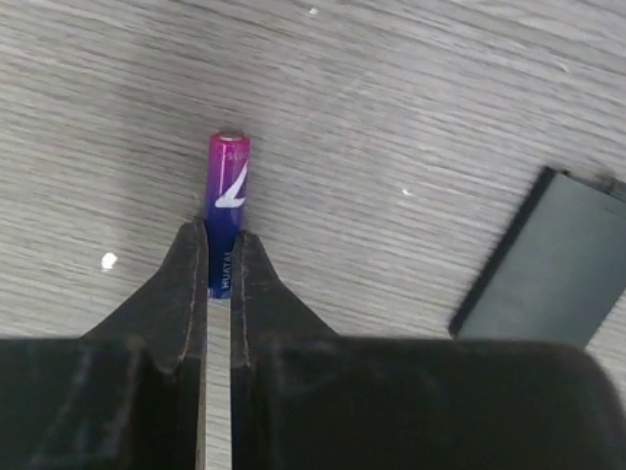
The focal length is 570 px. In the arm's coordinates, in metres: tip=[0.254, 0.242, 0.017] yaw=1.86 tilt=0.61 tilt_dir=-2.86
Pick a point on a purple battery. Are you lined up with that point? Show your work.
Purple battery: pixel (226, 170)
Going straight down, the gripper lands at: (222, 245)
Offset right in the image ≈ 0.001 m
Offset up in the image ≈ 0.022 m
Image right, in the arm's axes = (cos(yaw), sin(yaw)) = (cos(1.86), sin(1.86)) = (-0.285, 0.958)
Image up, in the arm's axes = (-sin(yaw), cos(yaw)) = (-0.958, -0.285)
Move = offset right · image right + offset up · image up = 0.001 · (-0.285, 0.958) + 0.022 · (-0.958, -0.285) = (-0.021, -0.005) m
New position = tip + move = (0.254, 0.242) + (-0.021, -0.005) = (0.233, 0.237) m
Length of the move = √((-0.021)² + (-0.005)²) = 0.022 m
Lined up (within 0.02 m)? 0.022 ≥ 0.02, so no
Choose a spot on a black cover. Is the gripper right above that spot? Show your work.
Black cover: pixel (561, 257)
Going straight down, the gripper lands at: (222, 245)
Offset right in the image ≈ 0.092 m
Offset up in the image ≈ -0.004 m
Image right, in the arm's axes = (cos(yaw), sin(yaw)) = (cos(1.86), sin(1.86)) = (-0.285, 0.958)
Image up, in the arm's axes = (-sin(yaw), cos(yaw)) = (-0.958, -0.285)
Move = offset right · image right + offset up · image up = 0.092 · (-0.285, 0.958) + (-0.004) · (-0.958, -0.285) = (-0.022, 0.089) m
New position = tip + move = (0.254, 0.242) + (-0.022, 0.089) = (0.232, 0.331) m
Length of the move = √((-0.022)² + 0.089²) = 0.092 m
Lined up (within 0.02 m)? 0.092 ≥ 0.02, so no
